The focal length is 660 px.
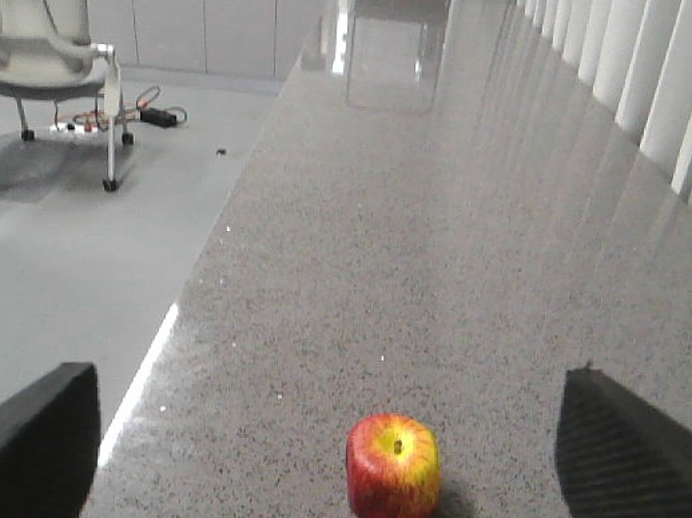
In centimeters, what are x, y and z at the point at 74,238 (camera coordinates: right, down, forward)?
(-97.9, -7.5, 236.7)

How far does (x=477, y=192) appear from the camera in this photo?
96.4cm

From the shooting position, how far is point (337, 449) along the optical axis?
20.70 inches

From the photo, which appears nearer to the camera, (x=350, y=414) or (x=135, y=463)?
(x=135, y=463)

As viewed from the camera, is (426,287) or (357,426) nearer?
(357,426)

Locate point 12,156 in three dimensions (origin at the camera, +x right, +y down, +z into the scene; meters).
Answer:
(-1.480, -0.455, 2.917)

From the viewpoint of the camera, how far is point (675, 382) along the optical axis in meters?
0.633

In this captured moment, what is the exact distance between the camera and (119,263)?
2.249 m

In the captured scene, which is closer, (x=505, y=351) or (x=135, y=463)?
(x=135, y=463)

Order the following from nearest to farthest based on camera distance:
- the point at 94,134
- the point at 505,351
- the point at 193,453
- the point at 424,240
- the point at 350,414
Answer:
the point at 193,453
the point at 350,414
the point at 505,351
the point at 424,240
the point at 94,134

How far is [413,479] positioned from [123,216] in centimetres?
230.0

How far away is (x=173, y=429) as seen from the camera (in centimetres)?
53.3

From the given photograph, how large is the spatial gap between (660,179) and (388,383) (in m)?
0.700

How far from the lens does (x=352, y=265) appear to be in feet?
2.515

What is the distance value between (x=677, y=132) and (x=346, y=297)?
69.3 cm

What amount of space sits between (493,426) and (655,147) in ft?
2.545

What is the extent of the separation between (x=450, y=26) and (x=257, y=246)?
142.8 cm

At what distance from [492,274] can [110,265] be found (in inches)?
69.19

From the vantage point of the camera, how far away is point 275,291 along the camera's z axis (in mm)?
711

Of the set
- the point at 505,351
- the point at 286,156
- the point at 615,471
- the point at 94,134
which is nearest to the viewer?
the point at 615,471

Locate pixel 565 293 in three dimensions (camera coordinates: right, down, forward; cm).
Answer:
(24.8, 3.8, 75.1)

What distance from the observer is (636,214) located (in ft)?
3.095

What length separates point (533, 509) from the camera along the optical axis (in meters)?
0.493
